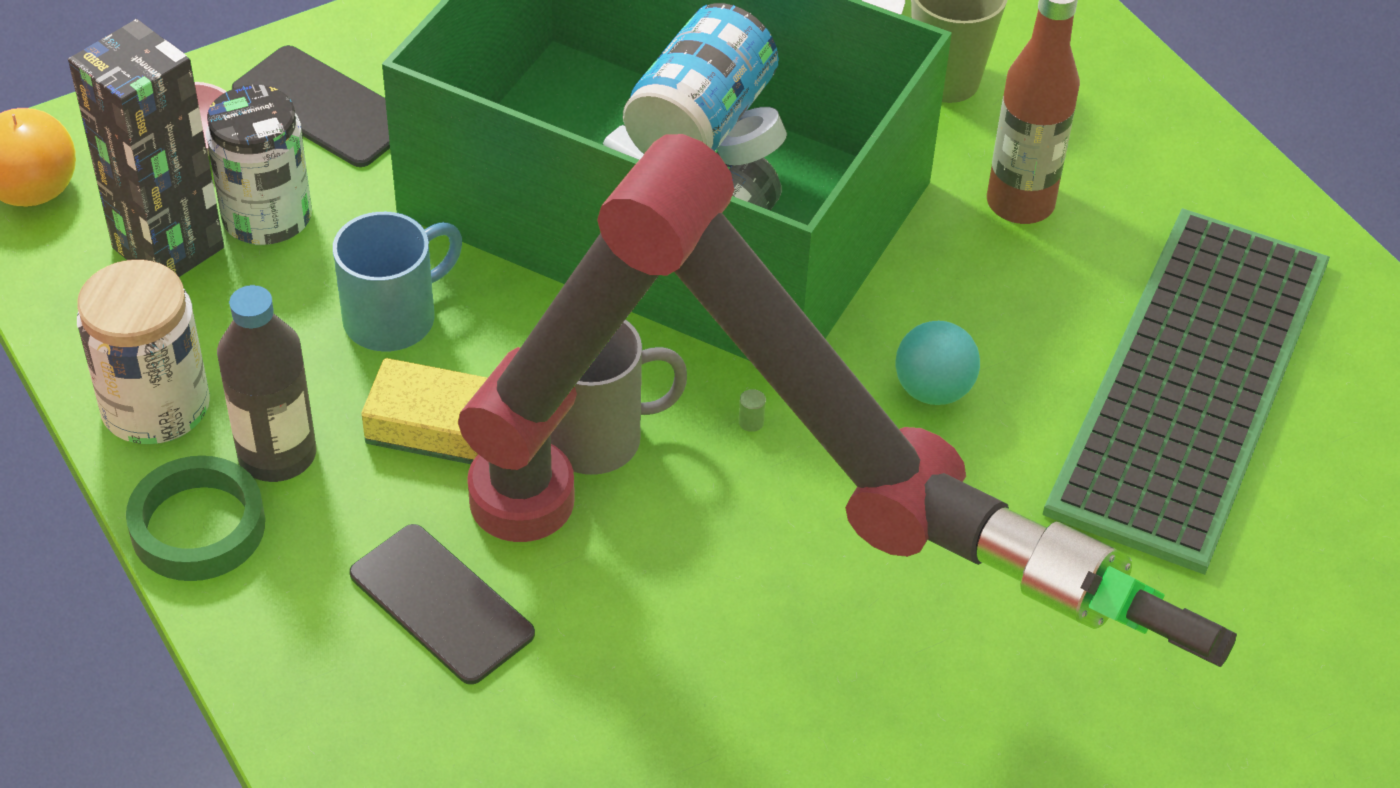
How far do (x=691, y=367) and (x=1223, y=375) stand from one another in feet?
1.398

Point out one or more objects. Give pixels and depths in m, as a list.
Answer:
- keyboard [1188, 391]: 1.870 m
- jar [258, 164]: 1.886 m

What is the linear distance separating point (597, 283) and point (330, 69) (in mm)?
667

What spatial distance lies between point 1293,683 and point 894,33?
616 millimetres

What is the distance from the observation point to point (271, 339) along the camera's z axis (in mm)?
1704

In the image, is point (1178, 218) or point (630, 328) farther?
point (1178, 218)

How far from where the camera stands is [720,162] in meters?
1.464

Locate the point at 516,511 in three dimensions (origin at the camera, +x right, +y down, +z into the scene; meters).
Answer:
(-0.137, 0.087, 1.747)

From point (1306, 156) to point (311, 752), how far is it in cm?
213.2

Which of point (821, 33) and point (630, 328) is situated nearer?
point (630, 328)

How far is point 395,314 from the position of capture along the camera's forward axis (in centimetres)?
186.0

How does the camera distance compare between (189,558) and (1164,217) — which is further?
(1164,217)

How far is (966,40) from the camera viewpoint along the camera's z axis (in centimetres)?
203.3

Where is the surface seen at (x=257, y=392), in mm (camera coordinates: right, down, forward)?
(-325, -1, 1721)

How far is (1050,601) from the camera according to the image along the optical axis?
1528 millimetres

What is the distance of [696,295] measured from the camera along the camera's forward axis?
149.8 centimetres

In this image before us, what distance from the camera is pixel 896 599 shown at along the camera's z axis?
1.747 meters

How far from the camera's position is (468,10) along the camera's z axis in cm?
195.3
